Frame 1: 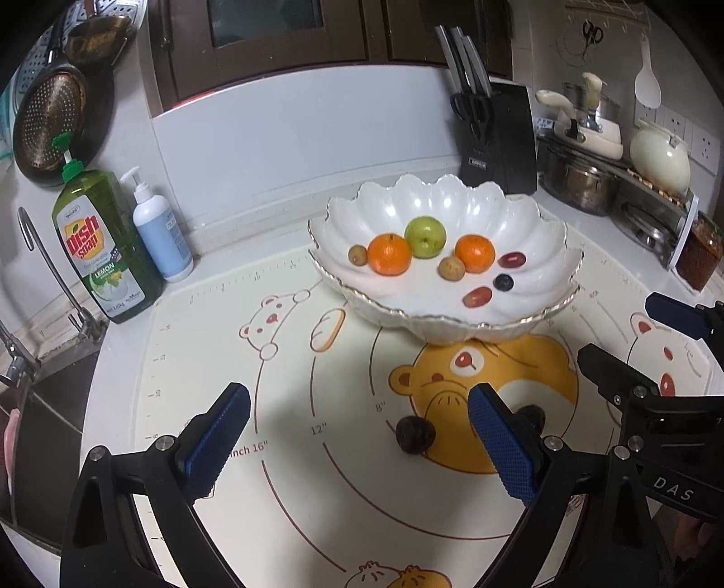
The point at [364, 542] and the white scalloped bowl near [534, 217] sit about 37.1 centimetres from each other.
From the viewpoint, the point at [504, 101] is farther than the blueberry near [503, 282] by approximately 4.8 centimetres.
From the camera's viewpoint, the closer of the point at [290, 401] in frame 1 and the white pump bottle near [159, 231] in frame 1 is the point at [290, 401] in frame 1.
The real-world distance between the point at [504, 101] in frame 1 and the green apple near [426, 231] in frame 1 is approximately 29.4 centimetres.
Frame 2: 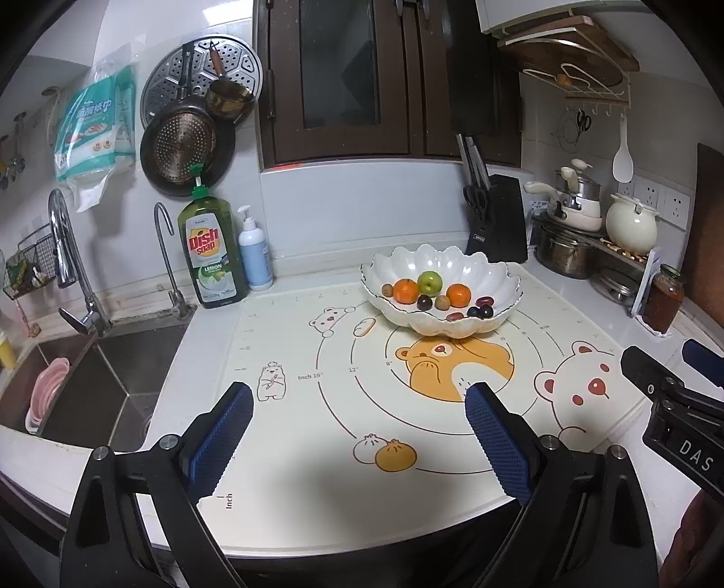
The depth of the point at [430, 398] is 31.9 centimetres.
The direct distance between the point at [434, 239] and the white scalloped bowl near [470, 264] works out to 18.3 centimetres.
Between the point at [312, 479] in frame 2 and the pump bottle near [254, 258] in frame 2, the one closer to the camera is the point at [312, 479] in frame 2.
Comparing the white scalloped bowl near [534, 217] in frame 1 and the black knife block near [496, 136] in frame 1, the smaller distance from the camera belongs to the white scalloped bowl.
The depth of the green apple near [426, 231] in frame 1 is 29.0 centimetres.
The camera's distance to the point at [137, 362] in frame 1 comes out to 25.2 centimetres.
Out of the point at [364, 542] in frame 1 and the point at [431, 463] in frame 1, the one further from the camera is the point at [431, 463] in frame 1.
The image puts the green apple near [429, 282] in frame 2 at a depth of 48.9 centimetres.
